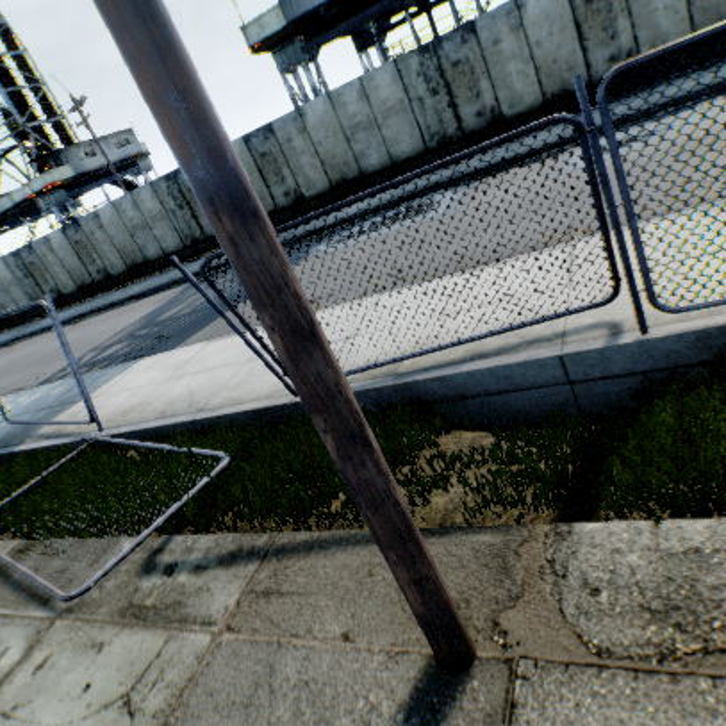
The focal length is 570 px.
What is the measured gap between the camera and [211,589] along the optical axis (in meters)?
4.39

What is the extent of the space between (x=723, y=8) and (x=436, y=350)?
14.1m

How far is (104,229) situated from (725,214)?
2391cm

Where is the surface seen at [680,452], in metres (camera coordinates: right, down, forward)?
(2.06, 0.57, 3.84)

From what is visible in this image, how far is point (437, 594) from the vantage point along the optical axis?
284cm

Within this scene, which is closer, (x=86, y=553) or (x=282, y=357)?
(x=282, y=357)

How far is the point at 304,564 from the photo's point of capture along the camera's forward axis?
422 centimetres

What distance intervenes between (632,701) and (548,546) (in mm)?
978

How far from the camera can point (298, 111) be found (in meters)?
18.7

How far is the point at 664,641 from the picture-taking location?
277cm

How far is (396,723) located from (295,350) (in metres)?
2.00

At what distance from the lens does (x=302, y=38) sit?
881 inches

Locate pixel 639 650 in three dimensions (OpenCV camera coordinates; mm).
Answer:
(1282, 1333, 2772)

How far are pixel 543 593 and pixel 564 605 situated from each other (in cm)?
14

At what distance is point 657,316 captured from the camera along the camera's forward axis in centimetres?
522

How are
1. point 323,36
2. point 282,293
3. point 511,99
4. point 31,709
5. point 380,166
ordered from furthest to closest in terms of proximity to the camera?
point 323,36
point 380,166
point 511,99
point 31,709
point 282,293

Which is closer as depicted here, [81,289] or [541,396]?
[541,396]

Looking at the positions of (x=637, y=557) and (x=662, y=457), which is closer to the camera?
(x=637, y=557)

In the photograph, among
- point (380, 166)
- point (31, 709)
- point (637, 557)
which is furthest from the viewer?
point (380, 166)

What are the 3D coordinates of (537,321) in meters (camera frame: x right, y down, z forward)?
(1.72, -0.42, 5.72)

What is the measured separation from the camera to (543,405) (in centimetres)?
567

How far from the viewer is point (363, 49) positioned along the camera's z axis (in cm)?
3028

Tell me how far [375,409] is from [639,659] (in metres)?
3.94
